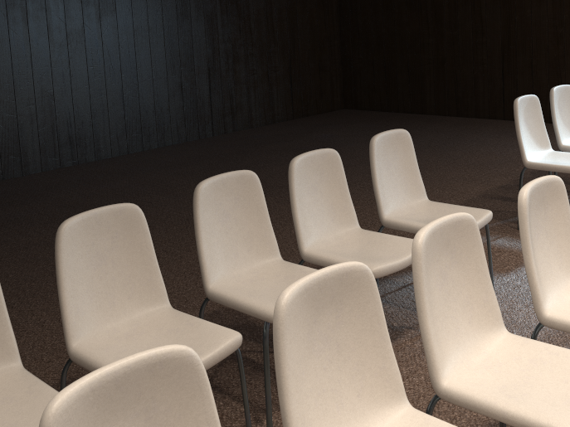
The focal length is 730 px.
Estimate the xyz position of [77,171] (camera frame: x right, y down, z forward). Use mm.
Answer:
(-2225, -464, 7955)

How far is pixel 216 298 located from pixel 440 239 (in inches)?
42.2

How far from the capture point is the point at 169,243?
208 inches

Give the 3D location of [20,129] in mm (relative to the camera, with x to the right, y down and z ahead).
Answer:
(-2796, -890, 7777)

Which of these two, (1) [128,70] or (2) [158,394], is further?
(1) [128,70]

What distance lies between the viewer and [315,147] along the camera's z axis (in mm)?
8419

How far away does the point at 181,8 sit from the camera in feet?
29.2

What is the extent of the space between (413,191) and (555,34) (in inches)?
219

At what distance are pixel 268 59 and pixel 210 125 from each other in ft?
4.44

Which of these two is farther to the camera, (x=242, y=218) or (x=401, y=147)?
(x=401, y=147)

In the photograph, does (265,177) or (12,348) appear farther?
(265,177)

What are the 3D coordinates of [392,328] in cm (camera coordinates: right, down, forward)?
(53, 56, 372)

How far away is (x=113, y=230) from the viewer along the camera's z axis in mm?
2816

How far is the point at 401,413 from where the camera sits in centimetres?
210

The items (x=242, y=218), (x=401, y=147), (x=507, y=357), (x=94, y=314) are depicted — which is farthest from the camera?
(x=401, y=147)

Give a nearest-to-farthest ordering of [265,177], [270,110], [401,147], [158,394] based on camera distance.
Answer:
[158,394] < [401,147] < [265,177] < [270,110]

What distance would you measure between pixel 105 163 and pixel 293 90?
130 inches

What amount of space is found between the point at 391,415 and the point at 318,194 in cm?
165

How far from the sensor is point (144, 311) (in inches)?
113

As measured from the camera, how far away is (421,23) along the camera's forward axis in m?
9.92

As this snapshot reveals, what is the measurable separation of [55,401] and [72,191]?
585 centimetres

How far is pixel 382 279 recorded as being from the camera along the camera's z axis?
4345mm

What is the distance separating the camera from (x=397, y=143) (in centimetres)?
403
